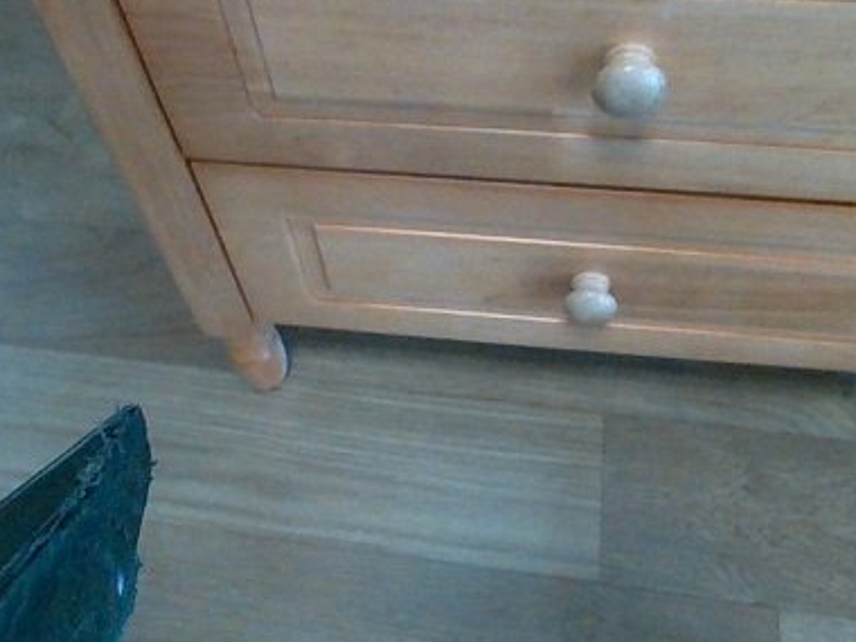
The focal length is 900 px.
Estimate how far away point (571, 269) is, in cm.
44.4
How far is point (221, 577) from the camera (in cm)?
55.3
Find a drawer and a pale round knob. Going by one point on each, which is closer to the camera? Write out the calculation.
Drawer: at (719, 280), depth: about 43.4 cm
Pale round knob: at (629, 88), depth: about 31.1 cm
Depths: 31.1 < 43.4
Closer to the camera: pale round knob
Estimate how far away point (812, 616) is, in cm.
52.0
